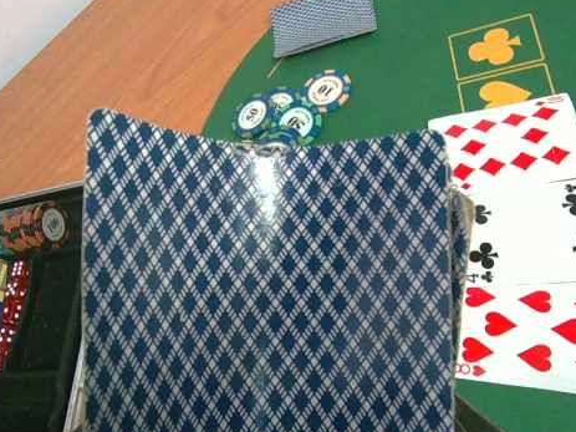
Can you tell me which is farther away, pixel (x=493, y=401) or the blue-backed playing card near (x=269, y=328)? Pixel (x=493, y=401).
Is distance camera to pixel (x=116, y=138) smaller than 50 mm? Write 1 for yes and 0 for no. 0
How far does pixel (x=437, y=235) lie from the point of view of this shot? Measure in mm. 71 mm.
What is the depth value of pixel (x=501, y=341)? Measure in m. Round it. 0.25 m.
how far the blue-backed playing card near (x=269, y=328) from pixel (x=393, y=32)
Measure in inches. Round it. 14 in.
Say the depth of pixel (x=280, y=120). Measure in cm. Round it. 38 cm.
